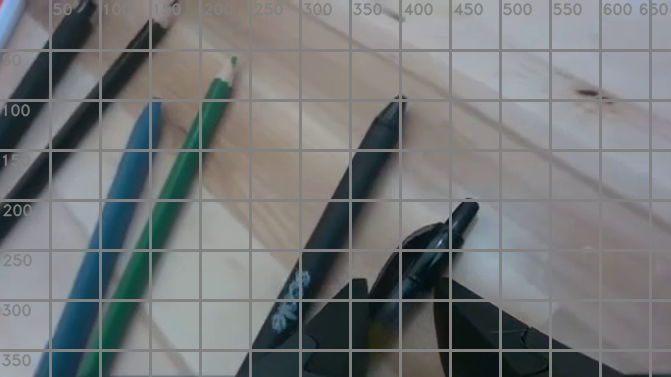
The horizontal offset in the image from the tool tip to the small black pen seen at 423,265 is 0.006 m to the right.
